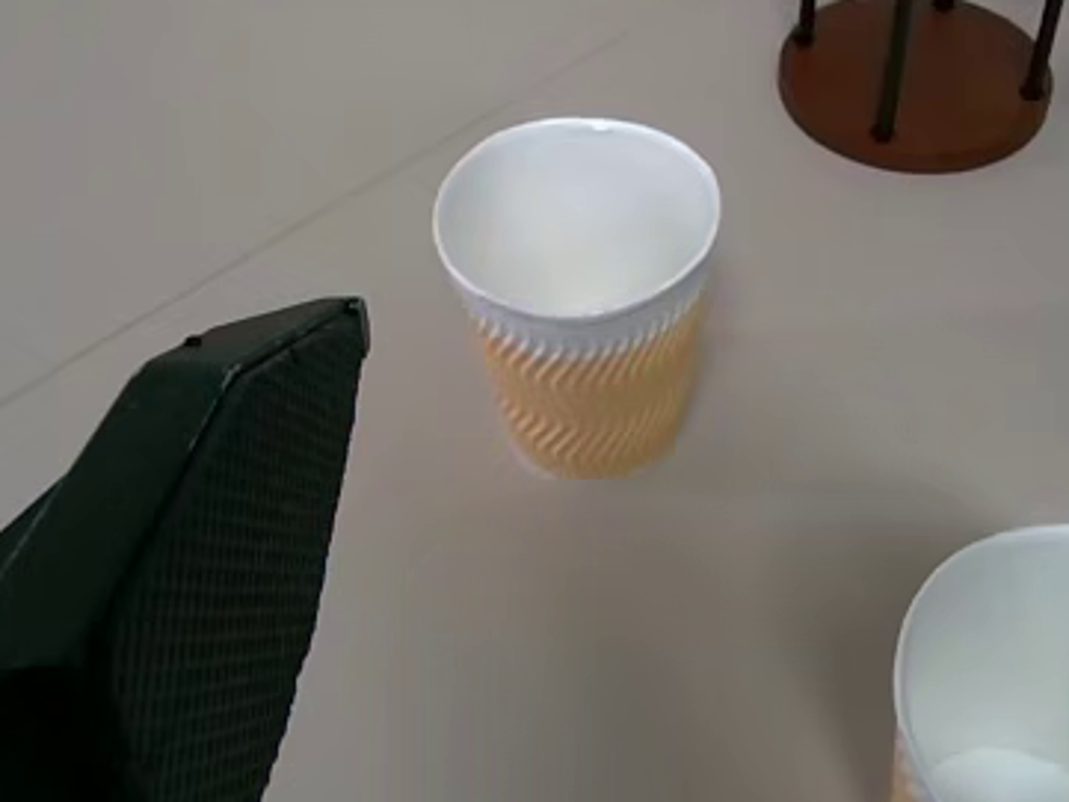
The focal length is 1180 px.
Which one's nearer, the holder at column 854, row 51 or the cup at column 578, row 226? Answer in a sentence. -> Between the holder at column 854, row 51 and the cup at column 578, row 226, the one more in the foreground is the cup.
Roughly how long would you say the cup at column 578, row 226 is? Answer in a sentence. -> Physically, the cup at column 578, row 226 is about 3.8 in in length.
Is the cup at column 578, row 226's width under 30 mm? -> No.
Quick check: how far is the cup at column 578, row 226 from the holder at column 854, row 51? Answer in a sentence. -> The direct distance between the cup at column 578, row 226 and the holder at column 854, row 51 works out to 7.3 in.
